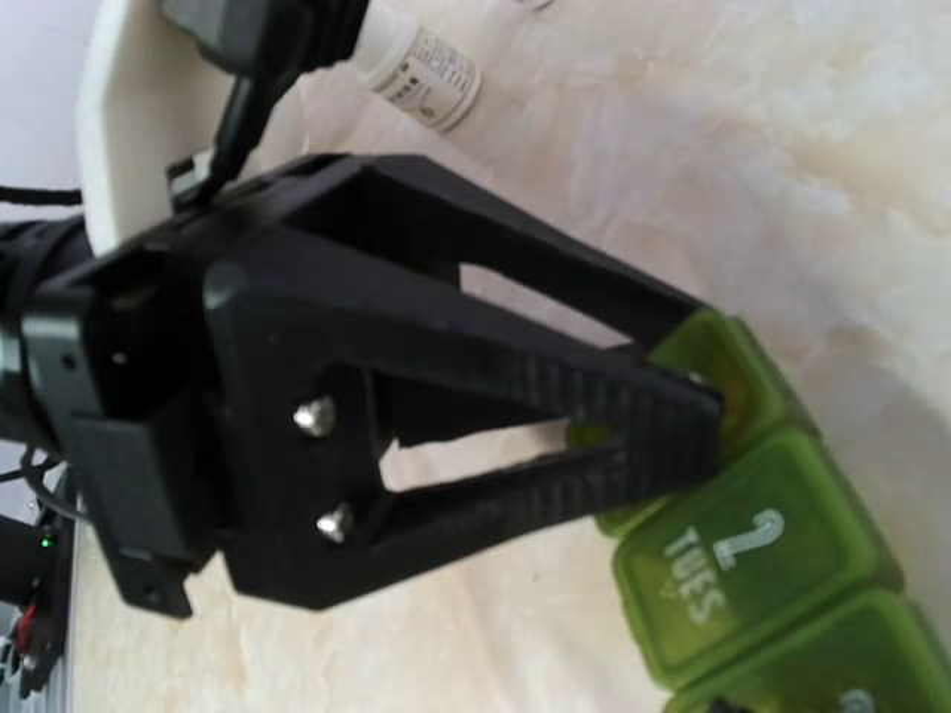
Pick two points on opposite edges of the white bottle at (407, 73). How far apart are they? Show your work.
True span ≈ 3.2 cm
Opposite edges: (389, 102), (433, 35)
Span in pixels = sqrt((433 - 389)^2 + (102 - 35)^2) = 80 px
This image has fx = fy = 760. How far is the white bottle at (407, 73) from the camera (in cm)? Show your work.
Depth = focal length * true span / span in pixels = 760 * 3.2 / 80 = 30.4 cm
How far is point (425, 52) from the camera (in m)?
0.280
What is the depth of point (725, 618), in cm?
10.7
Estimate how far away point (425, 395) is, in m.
0.171
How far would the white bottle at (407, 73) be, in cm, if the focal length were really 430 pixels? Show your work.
Depth = focal length * true span / span in pixels = 430 * 3.2 / 80 = 17.2 cm
